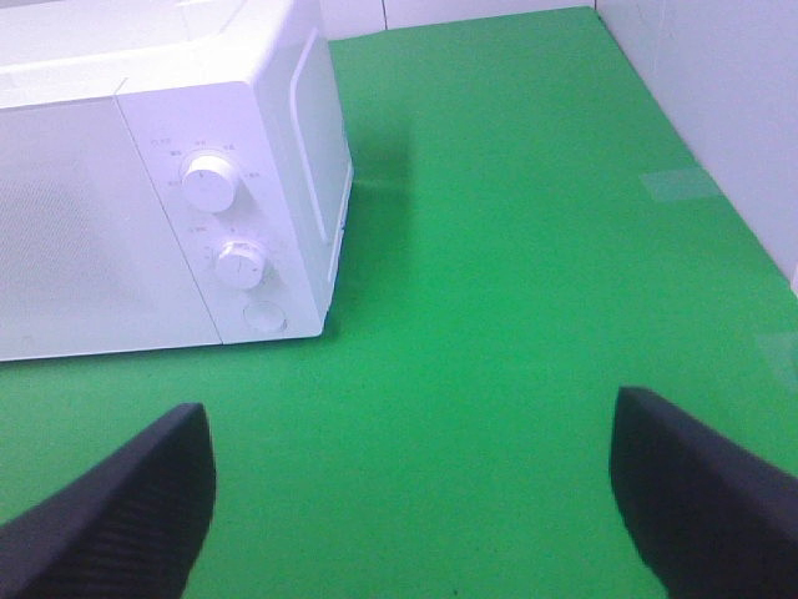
[request] Align with the round button seen at 212,180: left or right?
[reply] left
[request] How far laterally do the gripper fingers have to travel to be aligned with the white microwave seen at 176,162 (millimetres)?
[reply] left by 149
[request] What's the forward offset of the white microwave from the fingertips along the tool axis (millimetres)? Leave out the unit.
[reply] 341
